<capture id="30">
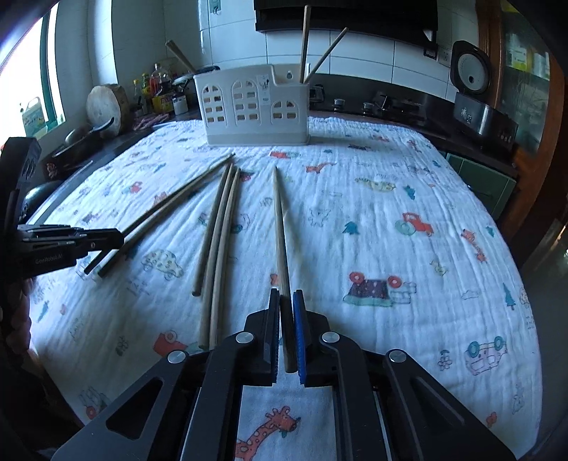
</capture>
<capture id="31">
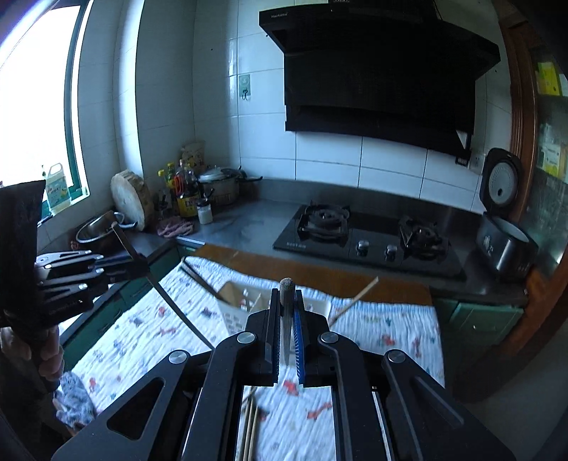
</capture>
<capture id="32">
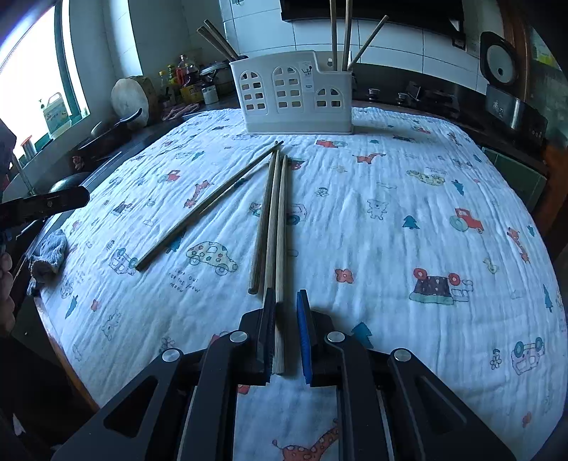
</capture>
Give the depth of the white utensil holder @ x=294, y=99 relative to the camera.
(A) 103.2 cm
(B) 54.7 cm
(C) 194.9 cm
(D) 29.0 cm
D
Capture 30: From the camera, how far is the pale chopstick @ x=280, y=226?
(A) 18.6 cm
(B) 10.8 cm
A
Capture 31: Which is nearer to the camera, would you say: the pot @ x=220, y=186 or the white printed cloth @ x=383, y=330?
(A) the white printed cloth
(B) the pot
A
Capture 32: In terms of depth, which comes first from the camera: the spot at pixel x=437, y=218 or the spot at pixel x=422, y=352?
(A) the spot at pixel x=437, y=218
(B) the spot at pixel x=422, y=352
B
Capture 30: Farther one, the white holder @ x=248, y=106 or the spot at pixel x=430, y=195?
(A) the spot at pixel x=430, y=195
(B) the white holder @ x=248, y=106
B
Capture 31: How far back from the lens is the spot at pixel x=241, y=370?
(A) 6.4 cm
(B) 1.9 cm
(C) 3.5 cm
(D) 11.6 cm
A
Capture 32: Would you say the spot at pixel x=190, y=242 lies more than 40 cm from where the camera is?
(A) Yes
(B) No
B
